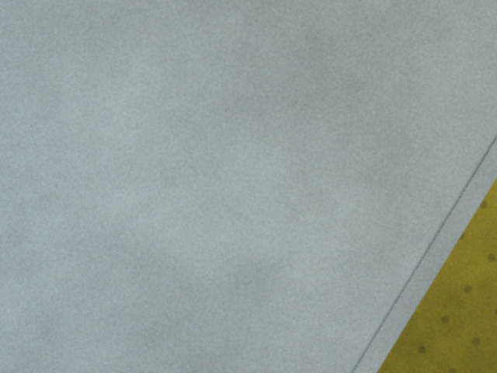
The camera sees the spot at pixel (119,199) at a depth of 236 millimeters.
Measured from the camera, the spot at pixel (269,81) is 234 millimeters away.
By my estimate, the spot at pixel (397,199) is 236 millimeters from the camera.
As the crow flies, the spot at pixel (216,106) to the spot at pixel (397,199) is 61 millimeters.
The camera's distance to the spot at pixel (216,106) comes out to 234 millimeters.
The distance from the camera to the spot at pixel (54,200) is 236 millimeters.
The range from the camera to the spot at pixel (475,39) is 233 millimeters.
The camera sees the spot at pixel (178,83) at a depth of 234 millimeters.
